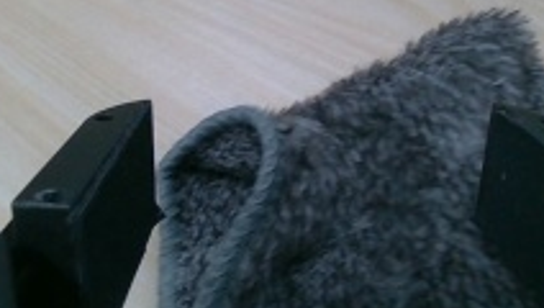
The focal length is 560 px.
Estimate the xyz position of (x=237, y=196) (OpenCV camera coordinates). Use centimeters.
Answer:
(-0.9, 1.0, 14.1)

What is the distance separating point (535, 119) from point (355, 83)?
0.188 feet

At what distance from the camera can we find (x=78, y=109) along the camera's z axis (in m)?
0.176

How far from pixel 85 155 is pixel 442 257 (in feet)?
0.210

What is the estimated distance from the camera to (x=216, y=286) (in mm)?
119

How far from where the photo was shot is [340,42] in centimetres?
18.9

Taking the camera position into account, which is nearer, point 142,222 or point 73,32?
point 142,222

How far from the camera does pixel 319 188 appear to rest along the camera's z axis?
0.414ft

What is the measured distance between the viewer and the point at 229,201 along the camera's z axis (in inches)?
5.57

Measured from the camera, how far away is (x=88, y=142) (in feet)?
0.277

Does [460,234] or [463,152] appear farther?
[463,152]

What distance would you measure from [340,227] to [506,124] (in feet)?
0.149

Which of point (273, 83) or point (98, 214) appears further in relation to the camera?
point (273, 83)

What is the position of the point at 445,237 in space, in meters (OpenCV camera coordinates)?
(0.030, 0.014, 0.100)

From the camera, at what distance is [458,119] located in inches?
5.12

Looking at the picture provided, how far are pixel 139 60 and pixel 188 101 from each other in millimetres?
25

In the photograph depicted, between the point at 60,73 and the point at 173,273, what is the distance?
0.286 feet

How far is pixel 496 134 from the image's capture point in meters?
0.094

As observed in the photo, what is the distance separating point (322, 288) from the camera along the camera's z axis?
0.121 metres

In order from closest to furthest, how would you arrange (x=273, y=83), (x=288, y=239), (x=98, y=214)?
(x=98, y=214)
(x=288, y=239)
(x=273, y=83)

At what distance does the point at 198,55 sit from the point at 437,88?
0.282ft

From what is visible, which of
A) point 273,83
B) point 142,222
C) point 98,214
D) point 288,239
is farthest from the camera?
point 273,83

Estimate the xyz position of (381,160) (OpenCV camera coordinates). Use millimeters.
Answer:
(25, 1, 130)
